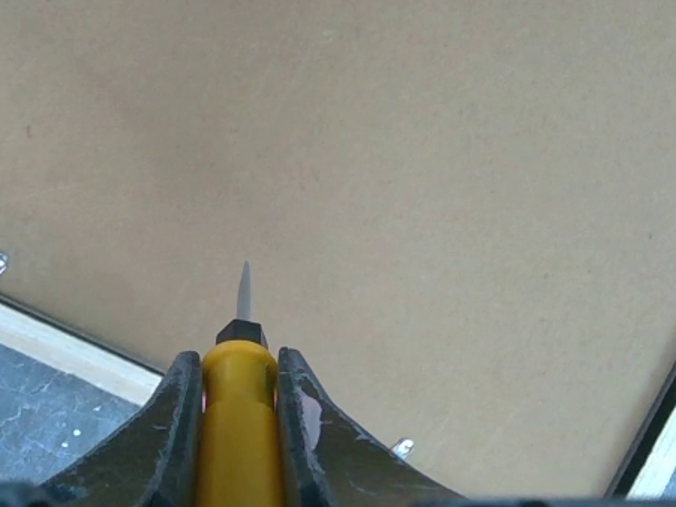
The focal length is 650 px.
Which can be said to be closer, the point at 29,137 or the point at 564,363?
the point at 29,137

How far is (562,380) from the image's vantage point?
304 millimetres

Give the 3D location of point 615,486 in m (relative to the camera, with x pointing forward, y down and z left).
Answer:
(0.317, 0.110, -0.128)

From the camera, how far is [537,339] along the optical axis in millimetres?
300

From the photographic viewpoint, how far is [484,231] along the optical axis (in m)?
0.29

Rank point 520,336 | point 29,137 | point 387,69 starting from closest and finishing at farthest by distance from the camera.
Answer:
point 29,137 → point 387,69 → point 520,336

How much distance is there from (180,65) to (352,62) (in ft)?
0.23

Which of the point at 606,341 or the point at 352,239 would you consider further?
the point at 606,341

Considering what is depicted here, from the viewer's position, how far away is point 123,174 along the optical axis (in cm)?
25.2

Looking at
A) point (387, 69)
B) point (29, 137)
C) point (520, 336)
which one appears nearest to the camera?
point (29, 137)

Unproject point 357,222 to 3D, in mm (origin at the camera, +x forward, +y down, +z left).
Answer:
(276, -13, -7)

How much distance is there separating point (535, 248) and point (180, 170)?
157mm

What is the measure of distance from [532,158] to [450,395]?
0.11 metres

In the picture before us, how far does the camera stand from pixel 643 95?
30.6cm

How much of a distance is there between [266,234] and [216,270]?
0.083 feet

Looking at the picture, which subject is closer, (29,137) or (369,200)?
(29,137)

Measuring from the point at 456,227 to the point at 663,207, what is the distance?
98 millimetres

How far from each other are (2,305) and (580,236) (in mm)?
248

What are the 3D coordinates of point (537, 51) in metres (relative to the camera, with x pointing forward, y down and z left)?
(0.290, -0.085, -0.082)

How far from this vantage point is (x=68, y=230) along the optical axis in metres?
0.25

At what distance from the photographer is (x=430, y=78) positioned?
28.0 cm

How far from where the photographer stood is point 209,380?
0.393 ft

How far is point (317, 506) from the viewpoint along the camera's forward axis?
0.216ft
